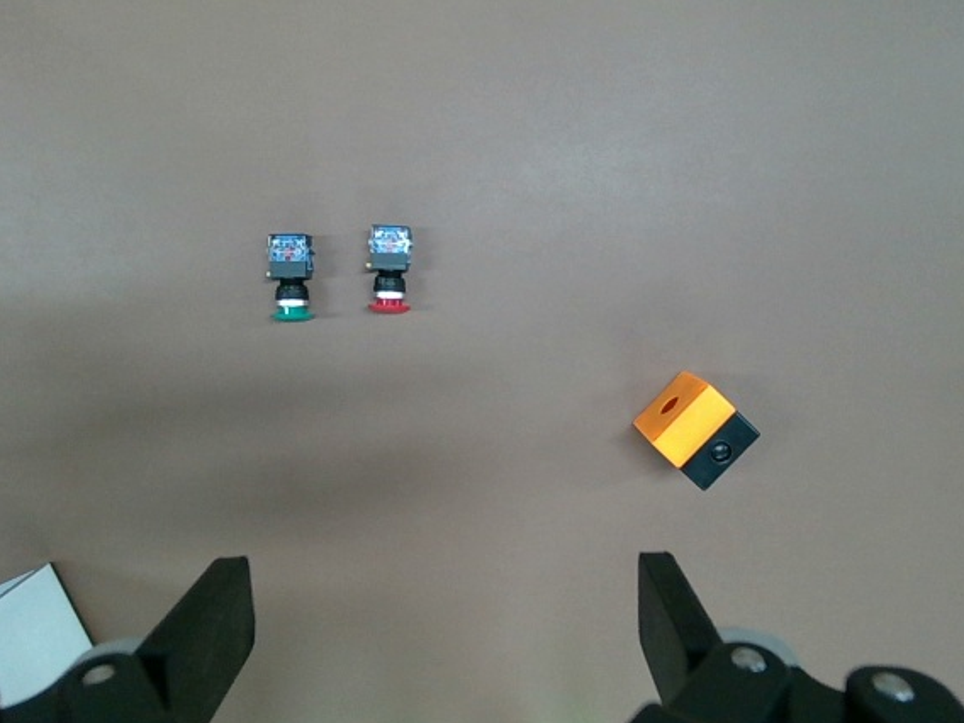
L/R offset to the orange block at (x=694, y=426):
Right: 19 centimeters.
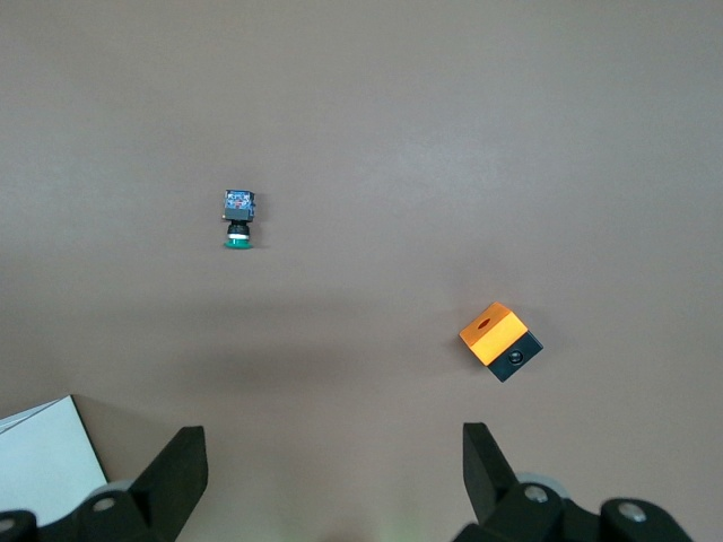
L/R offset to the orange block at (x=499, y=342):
Right: 19 centimeters.
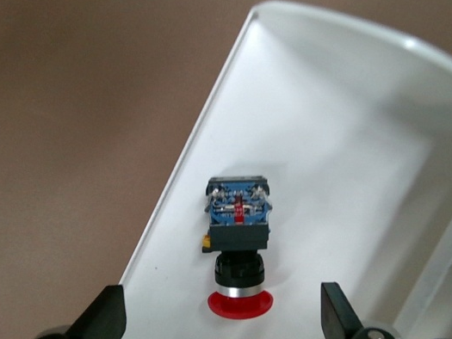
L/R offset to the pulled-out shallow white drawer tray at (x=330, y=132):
Right: 7 centimeters.
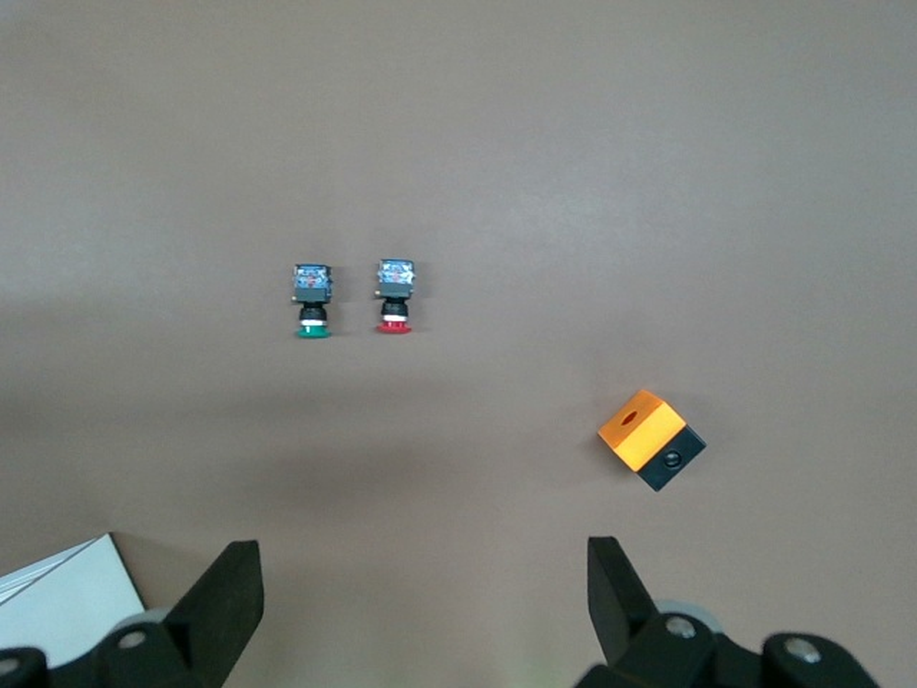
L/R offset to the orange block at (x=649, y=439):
Right: 21 centimeters.
